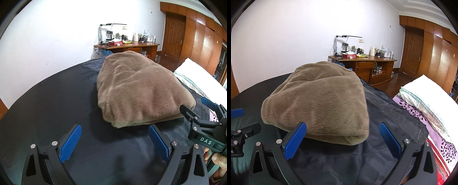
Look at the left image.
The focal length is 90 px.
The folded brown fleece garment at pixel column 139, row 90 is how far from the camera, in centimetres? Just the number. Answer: 16.5
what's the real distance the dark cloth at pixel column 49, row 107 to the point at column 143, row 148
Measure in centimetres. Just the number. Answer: 31.1
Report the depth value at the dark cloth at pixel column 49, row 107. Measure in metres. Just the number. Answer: 0.244
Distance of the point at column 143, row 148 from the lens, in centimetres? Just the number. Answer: 16.0
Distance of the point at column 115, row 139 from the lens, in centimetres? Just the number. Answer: 18.1
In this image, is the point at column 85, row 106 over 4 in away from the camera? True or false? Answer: true
